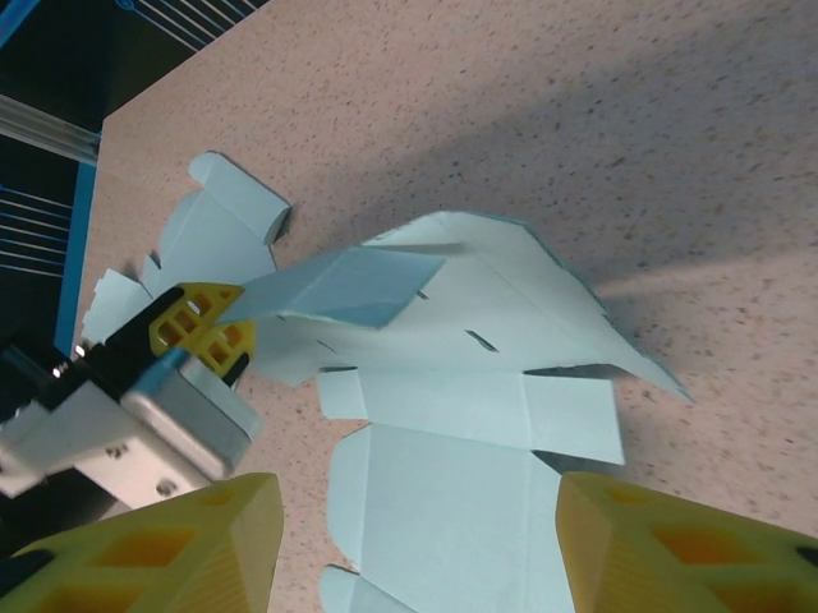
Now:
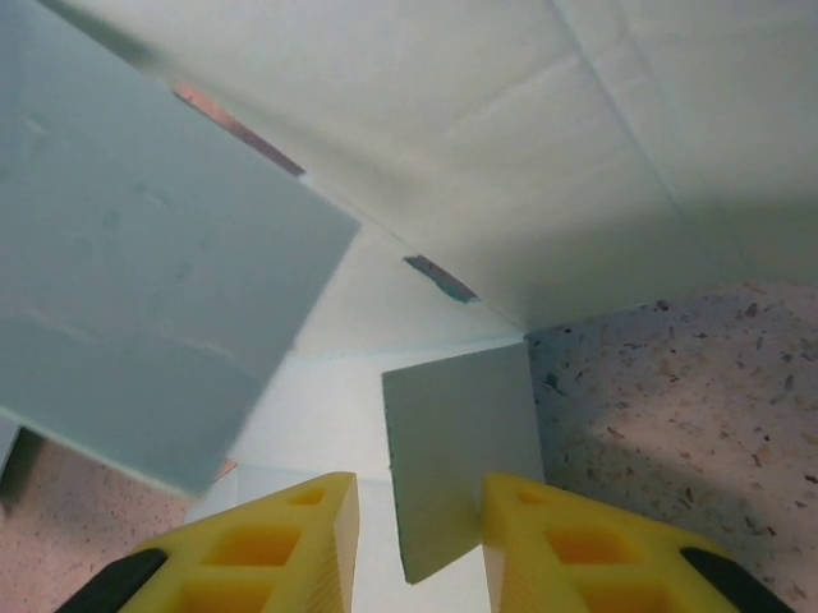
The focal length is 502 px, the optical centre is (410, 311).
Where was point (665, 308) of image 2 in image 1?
[710, 355]
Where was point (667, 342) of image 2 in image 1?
[712, 373]
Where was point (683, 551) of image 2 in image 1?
on the gripper
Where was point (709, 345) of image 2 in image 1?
[735, 374]
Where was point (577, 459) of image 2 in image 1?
[663, 437]
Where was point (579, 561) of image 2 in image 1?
on the gripper
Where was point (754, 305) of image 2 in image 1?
[758, 354]
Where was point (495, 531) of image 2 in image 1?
on the gripper
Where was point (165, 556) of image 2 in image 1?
on the gripper
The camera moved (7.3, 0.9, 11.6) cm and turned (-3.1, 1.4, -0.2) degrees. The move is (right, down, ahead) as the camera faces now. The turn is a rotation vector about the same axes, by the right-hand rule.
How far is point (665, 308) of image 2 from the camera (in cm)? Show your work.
Same point in image 1: (710, 355)
Lens distortion: small
With the camera's turn undone = (710, 355) rotated by (3.1, -1.4, 0.2) degrees = (693, 328)
Shift in x = 693 − 665 = 28 px
Pixels from centre = 693 − 410 = 283 px
Depth = (focal length × move right − pixels from centre × move ahead) / shift = (502 × 7.3 − 283 × 11.6) / 28 = (3664.6 − 3282.8) / 28 = 381.8 / 28 = 13.6 cm
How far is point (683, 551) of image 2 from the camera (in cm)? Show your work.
Same point in image 1: it moves with the camera, so can't triangulate
Depth ≈ 6.2 cm
